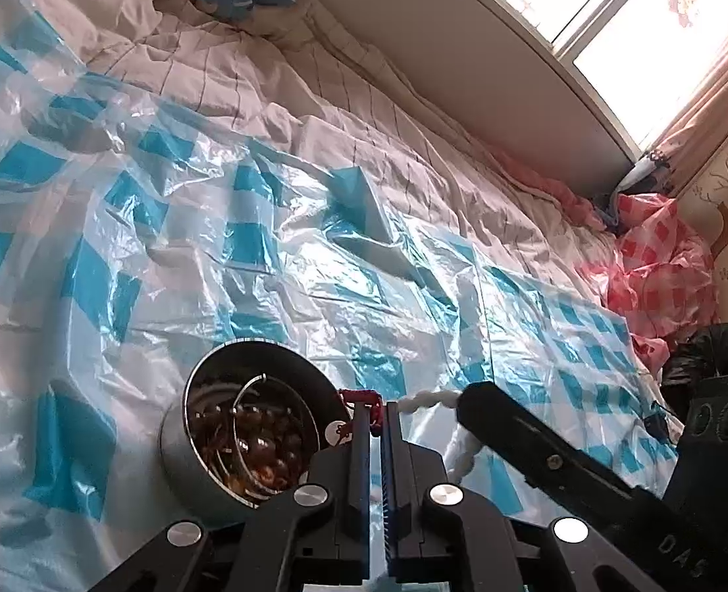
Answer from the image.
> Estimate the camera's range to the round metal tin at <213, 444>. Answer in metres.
0.182 metres
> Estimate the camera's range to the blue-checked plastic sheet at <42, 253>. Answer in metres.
0.193 metres
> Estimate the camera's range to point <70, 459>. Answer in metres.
0.142 metres
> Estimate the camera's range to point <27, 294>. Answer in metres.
0.175 metres
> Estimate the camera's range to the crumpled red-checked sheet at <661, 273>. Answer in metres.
0.991 metres
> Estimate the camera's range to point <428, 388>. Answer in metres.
0.352 metres
